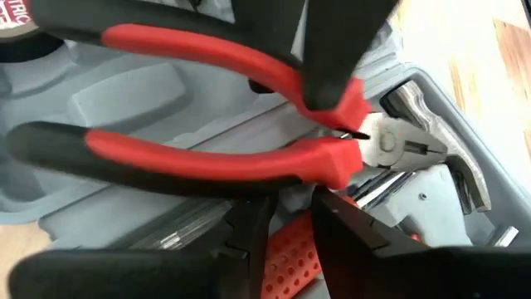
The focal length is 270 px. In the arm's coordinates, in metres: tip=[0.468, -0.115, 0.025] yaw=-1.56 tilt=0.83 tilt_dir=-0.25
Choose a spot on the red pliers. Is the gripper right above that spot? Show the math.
Red pliers: at (248, 158)
Going straight down, the gripper lands at: (289, 200)
Error right in the picture ≈ -0.022 m
Error up in the picture ≈ 0.007 m
Picture right, in the arm's axes = (cos(yaw), sin(yaw)) = (cos(-1.56), sin(-1.56)) = (0.011, -1.000)
Picture up, in the arm's axes = (-sin(yaw), cos(yaw)) = (1.000, 0.011)
Move = error right · picture right + error up · picture up = -0.022 · (0.011, -1.000) + 0.007 · (1.000, 0.011) = (0.007, 0.022) m
New position = tip + move = (0.468, -0.115) + (0.007, 0.022) = (0.475, -0.093) m
Length of the move = √(0.007² + 0.022²) = 0.023 m
Lined up (within 0.02 m)? 0.023 ≥ 0.02, so no
